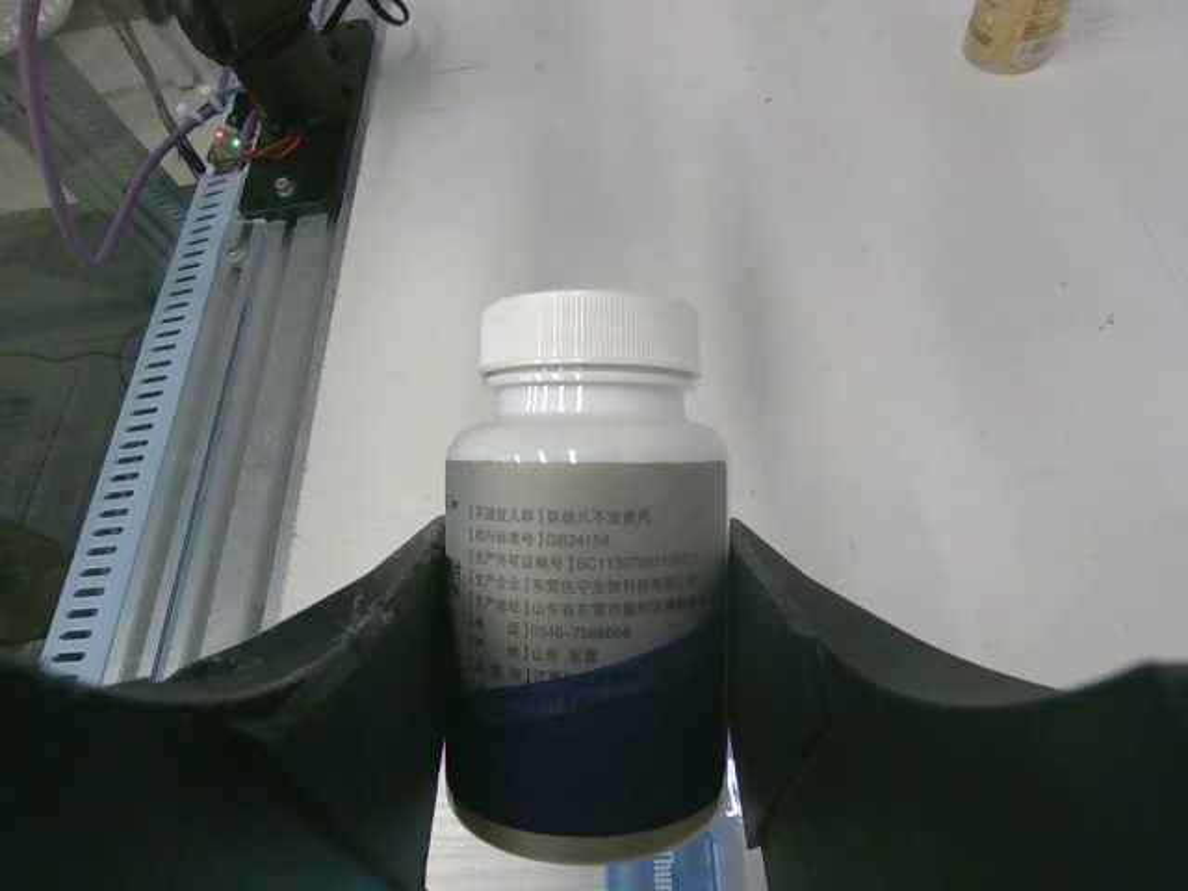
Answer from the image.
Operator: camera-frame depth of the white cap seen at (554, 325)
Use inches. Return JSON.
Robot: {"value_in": 4.4}
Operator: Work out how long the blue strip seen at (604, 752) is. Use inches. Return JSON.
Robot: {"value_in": 1.8}
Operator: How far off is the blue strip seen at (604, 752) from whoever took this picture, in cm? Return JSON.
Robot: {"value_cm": 10.5}
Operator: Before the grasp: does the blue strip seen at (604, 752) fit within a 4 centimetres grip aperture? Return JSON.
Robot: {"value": true}
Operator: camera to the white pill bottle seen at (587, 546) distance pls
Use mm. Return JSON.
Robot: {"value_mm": 105}
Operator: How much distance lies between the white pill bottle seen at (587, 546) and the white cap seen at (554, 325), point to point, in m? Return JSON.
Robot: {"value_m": 0.035}
